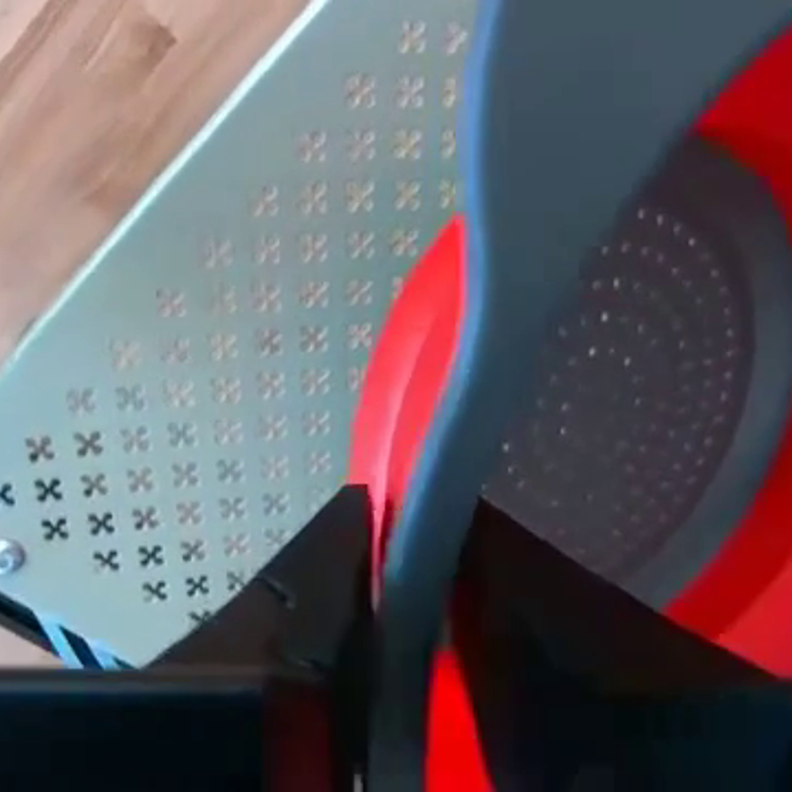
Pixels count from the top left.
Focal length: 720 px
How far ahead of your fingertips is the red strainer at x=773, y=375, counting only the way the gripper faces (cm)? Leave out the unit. 6.9
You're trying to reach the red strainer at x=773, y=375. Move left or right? right
